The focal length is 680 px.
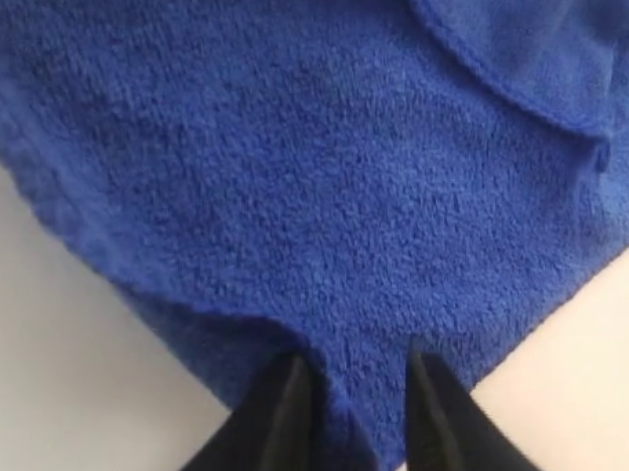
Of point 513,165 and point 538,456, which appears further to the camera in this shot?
point 513,165

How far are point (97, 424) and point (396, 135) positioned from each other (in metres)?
0.084

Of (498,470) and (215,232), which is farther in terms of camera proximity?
(215,232)

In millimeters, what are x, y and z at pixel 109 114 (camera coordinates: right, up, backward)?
(-34, 20, -115)

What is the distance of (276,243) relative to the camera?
0.134 meters

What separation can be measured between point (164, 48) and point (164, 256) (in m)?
0.036

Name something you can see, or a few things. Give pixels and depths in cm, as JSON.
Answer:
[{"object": "towel", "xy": [323, 128], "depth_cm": 14.0}]

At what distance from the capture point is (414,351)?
0.153m

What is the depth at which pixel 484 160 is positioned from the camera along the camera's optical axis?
0.167 m

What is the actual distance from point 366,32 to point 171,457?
3.78 inches

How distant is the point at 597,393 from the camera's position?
0.667 feet

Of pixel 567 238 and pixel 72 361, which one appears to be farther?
pixel 567 238

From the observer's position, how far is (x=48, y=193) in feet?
0.362

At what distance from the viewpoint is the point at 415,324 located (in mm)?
155

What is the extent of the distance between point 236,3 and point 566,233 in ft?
0.368

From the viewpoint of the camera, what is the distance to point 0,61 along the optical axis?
4.20 inches

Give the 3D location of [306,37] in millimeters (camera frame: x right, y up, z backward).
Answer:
(-1, 40, -136)

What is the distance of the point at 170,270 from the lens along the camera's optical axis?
0.400 feet
